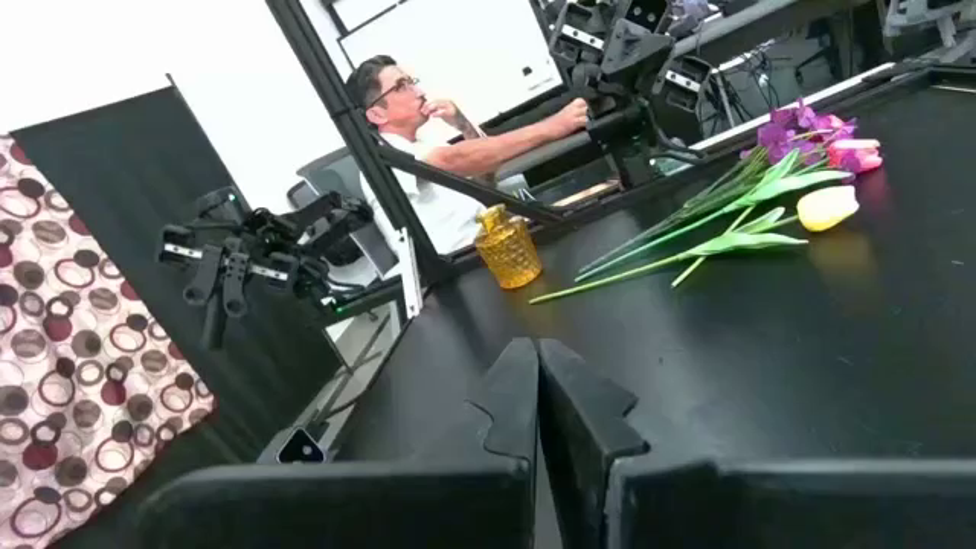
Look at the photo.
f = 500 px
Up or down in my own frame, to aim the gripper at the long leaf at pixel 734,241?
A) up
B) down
B) down
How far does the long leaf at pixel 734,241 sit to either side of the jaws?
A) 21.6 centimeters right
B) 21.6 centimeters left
A) 21.6 centimeters right
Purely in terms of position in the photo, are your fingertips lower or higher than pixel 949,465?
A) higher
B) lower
A) higher
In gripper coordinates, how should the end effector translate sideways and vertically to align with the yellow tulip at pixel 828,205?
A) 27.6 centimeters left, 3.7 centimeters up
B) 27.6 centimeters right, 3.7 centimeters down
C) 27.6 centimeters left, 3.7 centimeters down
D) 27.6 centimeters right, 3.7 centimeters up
B) 27.6 centimeters right, 3.7 centimeters down
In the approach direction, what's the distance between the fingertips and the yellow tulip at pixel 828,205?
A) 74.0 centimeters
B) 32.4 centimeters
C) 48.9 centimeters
B) 32.4 centimeters
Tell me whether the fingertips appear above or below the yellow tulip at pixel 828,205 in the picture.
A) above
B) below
B) below
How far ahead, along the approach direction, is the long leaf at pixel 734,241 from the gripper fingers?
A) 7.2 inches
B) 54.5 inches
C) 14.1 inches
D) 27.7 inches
C) 14.1 inches
